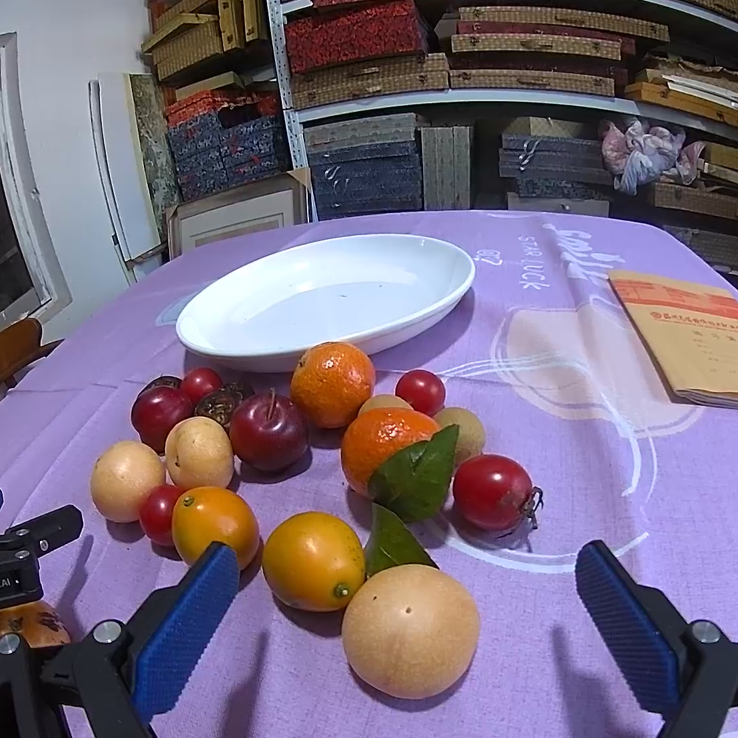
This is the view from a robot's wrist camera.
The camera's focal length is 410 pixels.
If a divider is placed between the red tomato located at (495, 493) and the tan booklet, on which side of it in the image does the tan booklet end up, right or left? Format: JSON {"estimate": "right"}
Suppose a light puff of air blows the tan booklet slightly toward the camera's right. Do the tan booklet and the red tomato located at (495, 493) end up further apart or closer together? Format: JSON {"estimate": "further apart"}
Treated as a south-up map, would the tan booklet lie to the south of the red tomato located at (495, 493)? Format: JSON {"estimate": "yes"}
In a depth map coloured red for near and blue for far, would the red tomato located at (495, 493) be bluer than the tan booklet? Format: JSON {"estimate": "no"}
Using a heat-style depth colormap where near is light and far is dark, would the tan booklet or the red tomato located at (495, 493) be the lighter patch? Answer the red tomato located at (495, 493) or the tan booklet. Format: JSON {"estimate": "the red tomato"}
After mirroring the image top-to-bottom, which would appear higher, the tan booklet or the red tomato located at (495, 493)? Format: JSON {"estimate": "the red tomato"}
